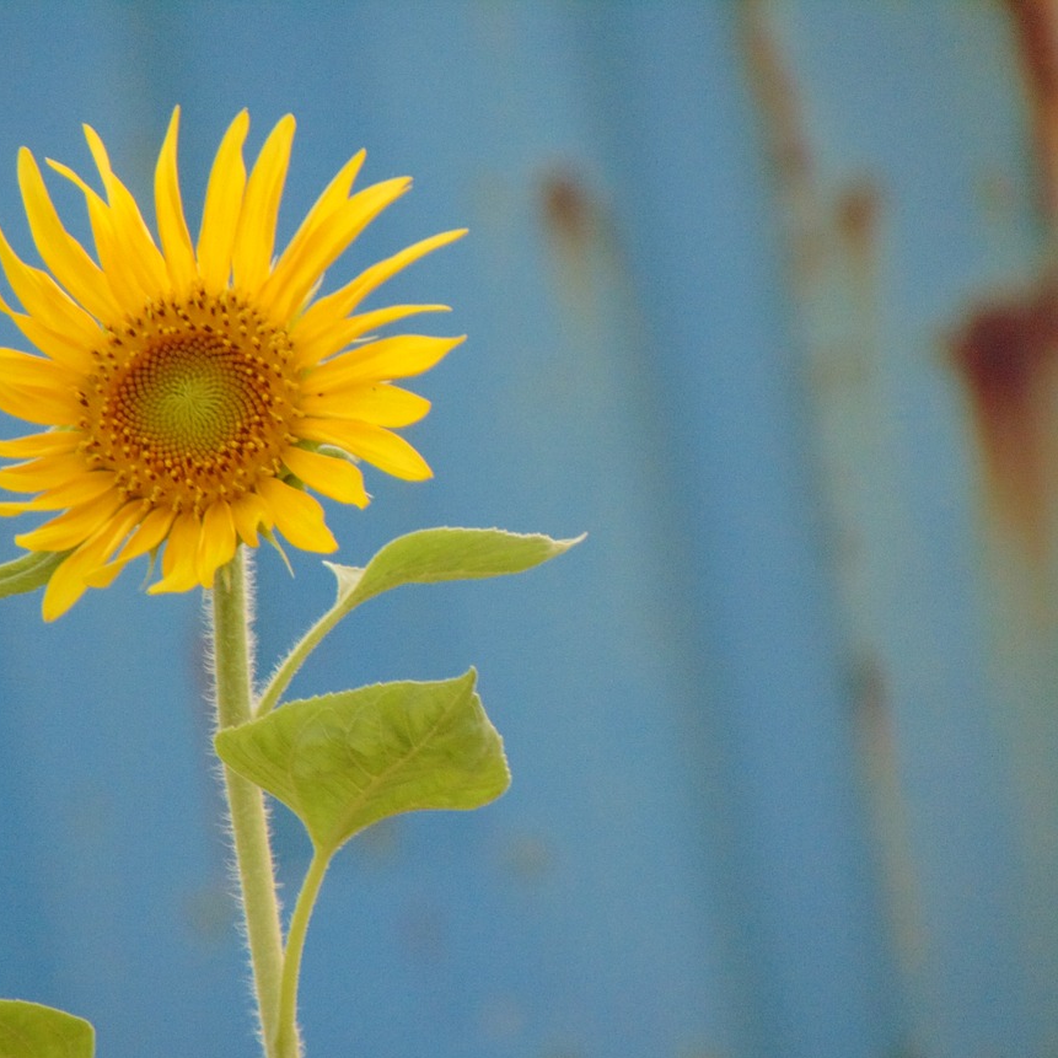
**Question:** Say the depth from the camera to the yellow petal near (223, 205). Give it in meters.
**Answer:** 0.533 meters.

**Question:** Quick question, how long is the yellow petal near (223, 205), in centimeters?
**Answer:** 4.7 centimeters.

